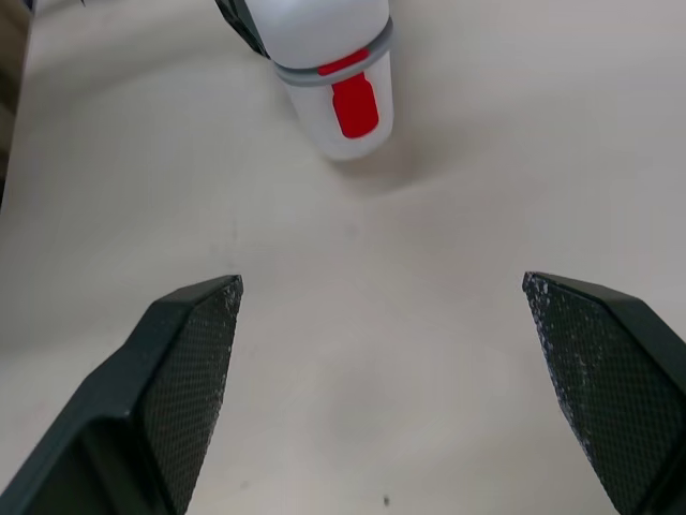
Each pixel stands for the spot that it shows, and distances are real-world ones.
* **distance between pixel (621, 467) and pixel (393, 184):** 15 cm
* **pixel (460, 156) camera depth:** 19 cm
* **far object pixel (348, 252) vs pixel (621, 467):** Pixel (348, 252)
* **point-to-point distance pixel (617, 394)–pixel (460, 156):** 14 cm
